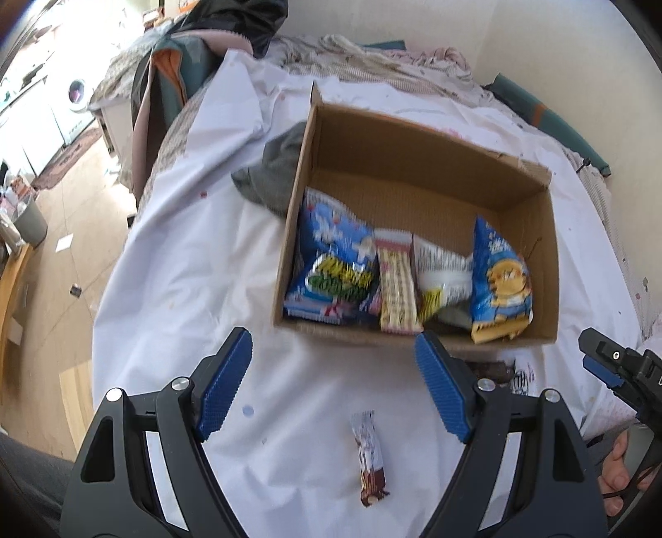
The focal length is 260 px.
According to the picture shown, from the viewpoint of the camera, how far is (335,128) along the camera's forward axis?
21.3cm

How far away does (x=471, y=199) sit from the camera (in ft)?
0.95

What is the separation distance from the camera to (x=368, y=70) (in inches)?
27.85

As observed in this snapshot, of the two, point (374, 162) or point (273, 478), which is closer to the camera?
point (273, 478)

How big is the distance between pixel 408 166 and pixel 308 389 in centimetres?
24.5

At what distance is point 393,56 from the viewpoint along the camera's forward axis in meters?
1.04

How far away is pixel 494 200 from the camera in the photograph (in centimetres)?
27.9

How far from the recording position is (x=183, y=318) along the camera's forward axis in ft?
0.71

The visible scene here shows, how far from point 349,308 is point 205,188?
25.7 cm

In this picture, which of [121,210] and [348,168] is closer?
[348,168]

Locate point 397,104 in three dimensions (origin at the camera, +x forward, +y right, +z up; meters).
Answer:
(0.598, 0.183, 0.450)

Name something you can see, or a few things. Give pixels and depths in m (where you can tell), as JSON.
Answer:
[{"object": "open cardboard box", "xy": [414, 145], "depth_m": 0.219}, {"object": "floor", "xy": [50, 248]}, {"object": "small snack bar", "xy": [368, 459], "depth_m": 0.164}, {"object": "grey cloth", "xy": [273, 170], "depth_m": 0.307}, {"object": "blue bear packet", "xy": [501, 277], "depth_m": 0.189}]

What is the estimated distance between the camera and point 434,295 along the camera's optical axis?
22.8 centimetres

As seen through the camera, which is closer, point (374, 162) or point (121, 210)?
point (374, 162)

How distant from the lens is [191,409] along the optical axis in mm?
62

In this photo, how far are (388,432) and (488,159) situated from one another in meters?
0.28

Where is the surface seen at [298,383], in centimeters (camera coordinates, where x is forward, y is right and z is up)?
(20.7, -3.0, -10.5)

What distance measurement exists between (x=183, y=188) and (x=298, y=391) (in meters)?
0.27
